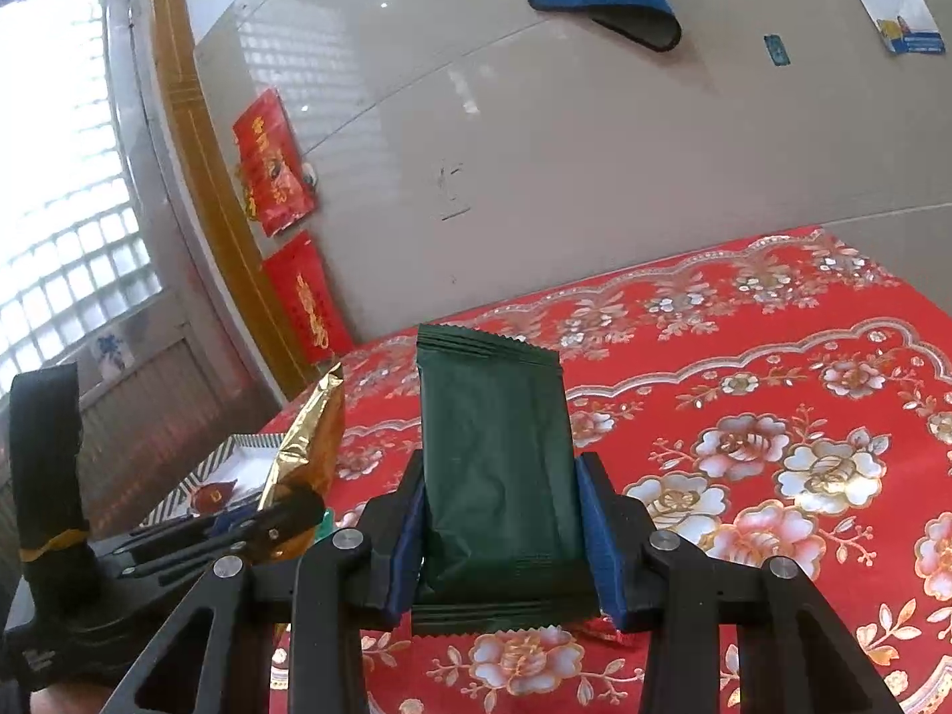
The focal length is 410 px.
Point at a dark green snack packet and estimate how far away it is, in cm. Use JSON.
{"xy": [503, 535], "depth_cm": 9.4}
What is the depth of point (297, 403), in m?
0.59
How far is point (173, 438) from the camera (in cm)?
56.6
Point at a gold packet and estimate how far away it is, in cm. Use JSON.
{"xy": [306, 457], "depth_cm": 18.7}
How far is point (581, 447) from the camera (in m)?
0.26
